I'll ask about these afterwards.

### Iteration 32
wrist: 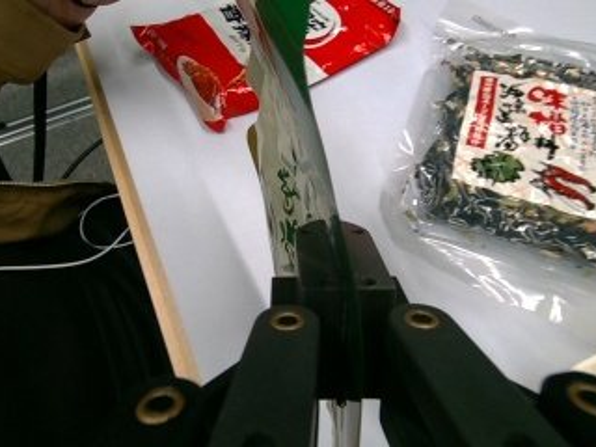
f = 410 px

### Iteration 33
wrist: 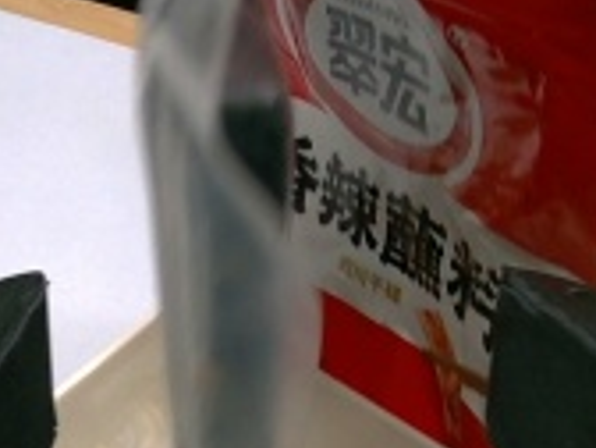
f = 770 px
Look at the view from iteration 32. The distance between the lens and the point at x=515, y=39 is 35 cm.
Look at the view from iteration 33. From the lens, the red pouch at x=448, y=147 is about 19 cm away.
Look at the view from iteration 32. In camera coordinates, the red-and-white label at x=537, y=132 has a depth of 30 cm.
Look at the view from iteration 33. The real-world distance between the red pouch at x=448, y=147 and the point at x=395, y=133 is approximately 2 cm.
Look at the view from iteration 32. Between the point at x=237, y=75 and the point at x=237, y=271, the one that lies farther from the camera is the point at x=237, y=75.
